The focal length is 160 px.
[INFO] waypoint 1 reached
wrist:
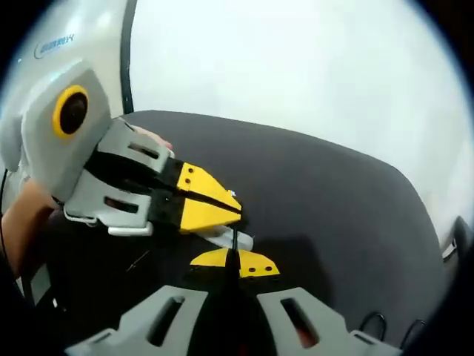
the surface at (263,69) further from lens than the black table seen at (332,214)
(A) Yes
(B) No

A

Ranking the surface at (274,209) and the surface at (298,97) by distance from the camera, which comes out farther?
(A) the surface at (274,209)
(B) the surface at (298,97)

B

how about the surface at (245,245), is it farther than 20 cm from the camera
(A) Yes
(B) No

B

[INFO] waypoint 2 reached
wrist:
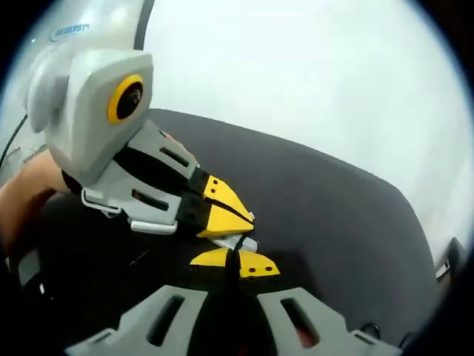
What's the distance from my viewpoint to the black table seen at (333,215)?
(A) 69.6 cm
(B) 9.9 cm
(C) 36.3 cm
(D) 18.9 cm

D

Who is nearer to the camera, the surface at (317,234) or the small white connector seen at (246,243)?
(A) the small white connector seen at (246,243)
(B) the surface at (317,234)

A

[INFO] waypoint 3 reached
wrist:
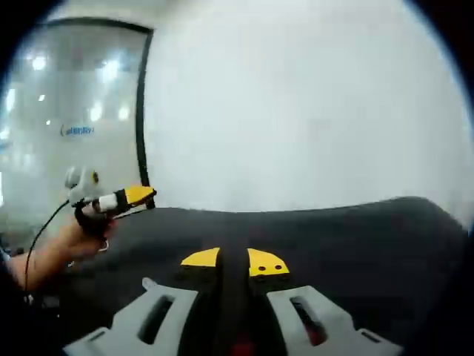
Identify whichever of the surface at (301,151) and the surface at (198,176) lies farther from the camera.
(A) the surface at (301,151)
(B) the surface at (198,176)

B

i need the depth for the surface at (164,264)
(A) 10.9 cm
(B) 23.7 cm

B

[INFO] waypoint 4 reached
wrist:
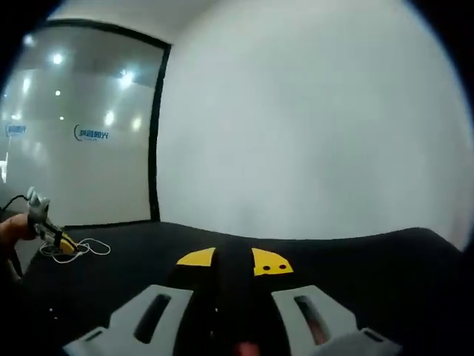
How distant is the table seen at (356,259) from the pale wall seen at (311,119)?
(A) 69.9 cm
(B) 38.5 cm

B

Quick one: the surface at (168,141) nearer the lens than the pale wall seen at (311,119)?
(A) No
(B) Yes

A

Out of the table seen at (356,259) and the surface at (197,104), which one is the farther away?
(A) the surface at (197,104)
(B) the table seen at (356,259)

A

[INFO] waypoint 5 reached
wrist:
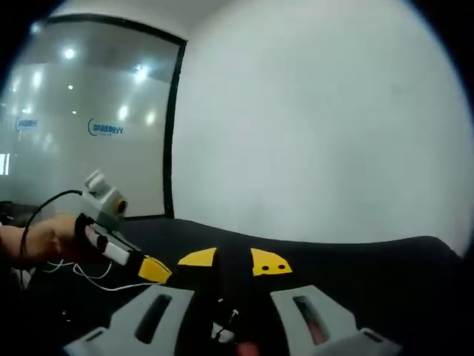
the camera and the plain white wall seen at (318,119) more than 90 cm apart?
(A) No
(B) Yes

A

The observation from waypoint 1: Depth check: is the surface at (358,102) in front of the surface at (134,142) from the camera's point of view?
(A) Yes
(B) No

B

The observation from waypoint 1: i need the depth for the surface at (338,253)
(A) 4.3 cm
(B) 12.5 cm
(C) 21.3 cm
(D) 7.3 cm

B

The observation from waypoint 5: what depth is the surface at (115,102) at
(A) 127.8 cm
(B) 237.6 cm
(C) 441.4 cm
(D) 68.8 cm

D

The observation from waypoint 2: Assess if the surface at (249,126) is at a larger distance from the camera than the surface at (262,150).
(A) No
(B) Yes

B

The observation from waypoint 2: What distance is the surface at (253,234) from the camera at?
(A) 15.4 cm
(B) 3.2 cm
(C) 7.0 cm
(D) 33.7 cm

A

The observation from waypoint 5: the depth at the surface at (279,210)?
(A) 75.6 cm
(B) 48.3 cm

B

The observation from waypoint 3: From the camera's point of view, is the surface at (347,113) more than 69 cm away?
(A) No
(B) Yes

A

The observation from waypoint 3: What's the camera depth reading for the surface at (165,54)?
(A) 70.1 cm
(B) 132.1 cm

A

